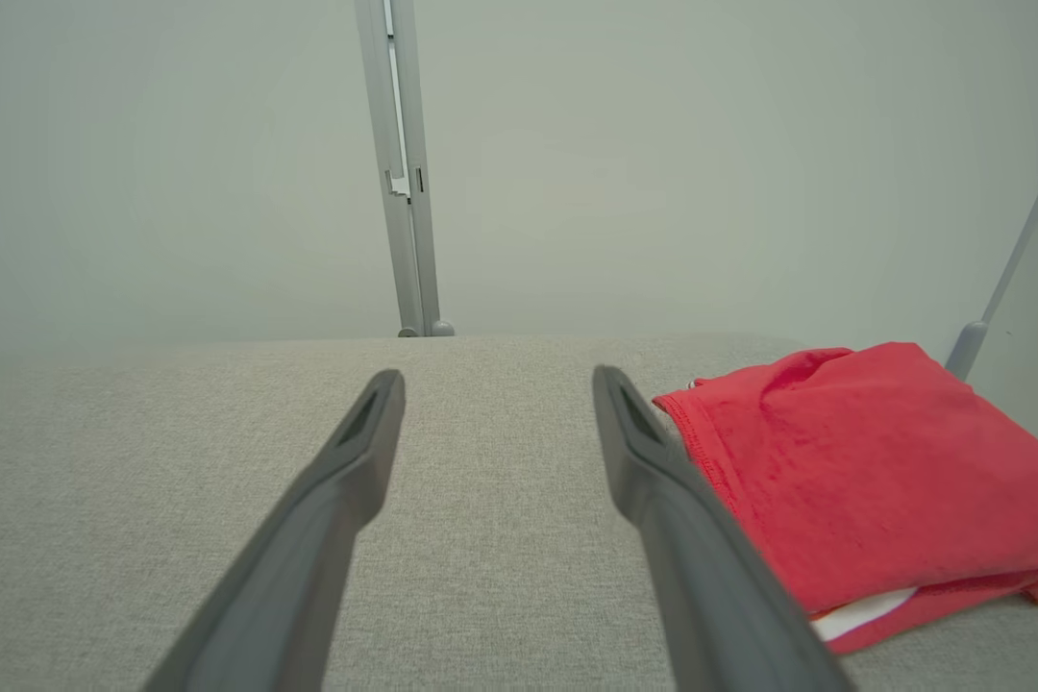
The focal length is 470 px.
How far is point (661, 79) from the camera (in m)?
0.666
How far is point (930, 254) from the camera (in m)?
0.756
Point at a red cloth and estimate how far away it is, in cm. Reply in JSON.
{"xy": [889, 488], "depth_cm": 23.7}
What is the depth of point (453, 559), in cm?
27.1
